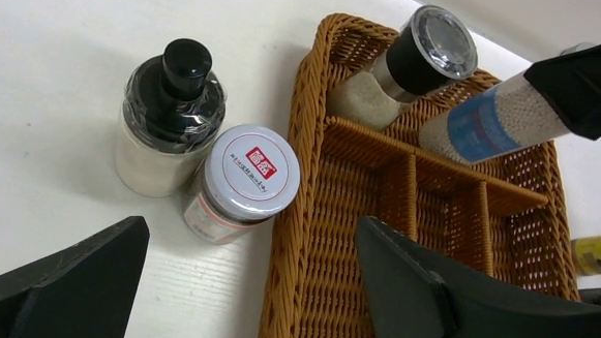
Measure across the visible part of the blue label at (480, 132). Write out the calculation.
Actual size ≈ 5.2 cm
Opposite edges: (468, 100), (490, 156)
Size in pixels = √((490 − 468)² + (156 − 100)²) = 60 px
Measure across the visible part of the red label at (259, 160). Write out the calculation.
Actual size ≈ 2.0 cm
Opposite edges: (251, 150), (271, 174)
Size in pixels = √((271 − 251)² + (174 − 150)²) = 31 px
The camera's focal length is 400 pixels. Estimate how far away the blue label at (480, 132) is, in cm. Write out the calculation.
Distance = focal length × actual size / size in pixels = 400 × 5.2 / 60 = 34.7 cm
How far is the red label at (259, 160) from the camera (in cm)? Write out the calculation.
Distance = focal length × actual size / size in pixels = 400 × 2.0 / 31 = 25.8 cm
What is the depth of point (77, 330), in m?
0.096
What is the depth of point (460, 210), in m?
0.395
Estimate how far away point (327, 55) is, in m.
0.356
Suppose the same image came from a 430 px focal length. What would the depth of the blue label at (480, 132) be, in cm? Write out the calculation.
Distance = focal length × actual size / size in pixels = 430 × 5.2 / 60 = 37.3 cm
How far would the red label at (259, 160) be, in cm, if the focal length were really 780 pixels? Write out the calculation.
Distance = focal length × actual size / size in pixels = 780 × 2.0 / 31 = 50.3 cm
